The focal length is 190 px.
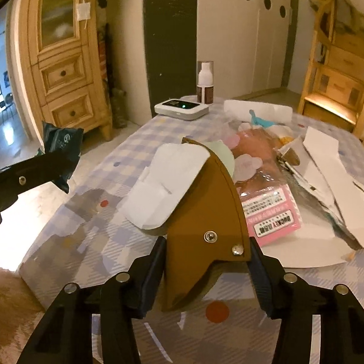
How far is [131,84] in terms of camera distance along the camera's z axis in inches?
41.48

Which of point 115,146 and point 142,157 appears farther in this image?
point 115,146

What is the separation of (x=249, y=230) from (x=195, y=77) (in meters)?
1.249

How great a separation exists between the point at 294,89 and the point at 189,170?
9.180 ft

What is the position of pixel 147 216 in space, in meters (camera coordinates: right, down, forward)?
(-0.026, 0.025, 0.131)

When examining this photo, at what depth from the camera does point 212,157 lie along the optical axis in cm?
14.2

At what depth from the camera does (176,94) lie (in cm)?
110.8

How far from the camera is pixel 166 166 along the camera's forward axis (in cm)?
15.0

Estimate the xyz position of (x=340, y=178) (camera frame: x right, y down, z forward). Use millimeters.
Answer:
(189, -9, 162)

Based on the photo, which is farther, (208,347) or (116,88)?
(116,88)

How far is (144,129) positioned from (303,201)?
0.829 ft

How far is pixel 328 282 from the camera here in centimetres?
9.4

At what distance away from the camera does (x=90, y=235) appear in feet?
0.489

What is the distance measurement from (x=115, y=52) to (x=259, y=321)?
56.59 inches

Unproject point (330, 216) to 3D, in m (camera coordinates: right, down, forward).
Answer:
(0.139, 0.030, 0.132)

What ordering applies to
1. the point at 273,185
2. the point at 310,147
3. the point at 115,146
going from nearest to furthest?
the point at 273,185
the point at 310,147
the point at 115,146

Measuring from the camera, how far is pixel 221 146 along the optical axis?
16.4cm

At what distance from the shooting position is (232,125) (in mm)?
282

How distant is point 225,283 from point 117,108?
135.8 centimetres

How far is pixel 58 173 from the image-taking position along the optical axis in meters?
0.107

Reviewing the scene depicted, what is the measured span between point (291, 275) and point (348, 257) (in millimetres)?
103

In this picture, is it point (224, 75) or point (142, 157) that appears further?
point (224, 75)

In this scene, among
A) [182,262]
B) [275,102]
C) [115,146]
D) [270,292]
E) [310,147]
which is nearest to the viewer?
[270,292]
